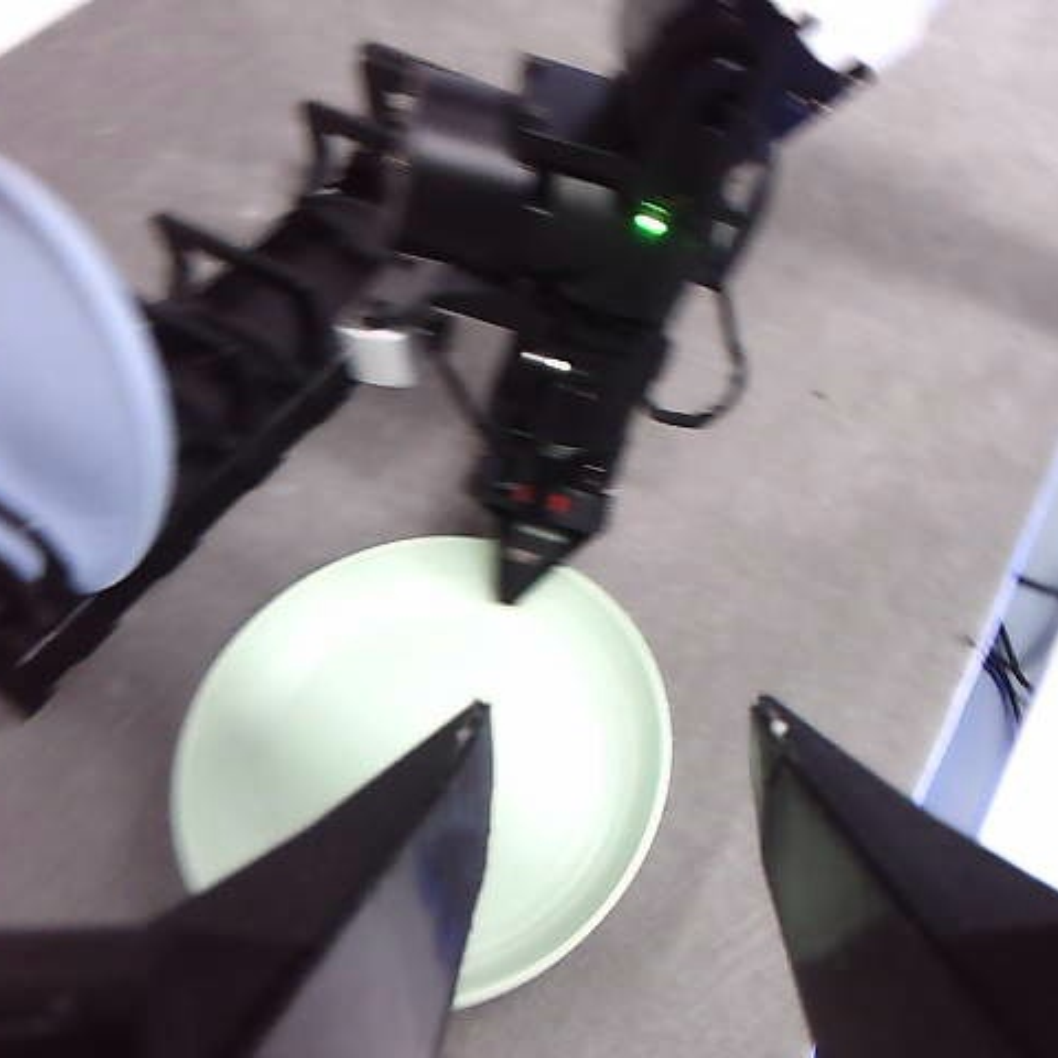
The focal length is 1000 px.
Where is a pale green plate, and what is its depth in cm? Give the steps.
Pixel: (389, 706)
Opposite edges: (217, 657), (648, 848)
Apparent size = √((648 − 217)² + (848 − 657)²) = 471 px
Actual size ≈ 20.5 cm
Depth = focal length × actual size / apparent size = 1000 × 20.5 / 471 = 43.5 cm
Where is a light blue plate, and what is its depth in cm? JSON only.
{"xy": [23, 355], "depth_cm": 43.9}
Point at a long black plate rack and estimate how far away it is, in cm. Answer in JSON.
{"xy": [256, 331], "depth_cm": 50.2}
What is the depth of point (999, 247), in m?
0.62
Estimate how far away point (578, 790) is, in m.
0.43
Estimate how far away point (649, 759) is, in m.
0.42
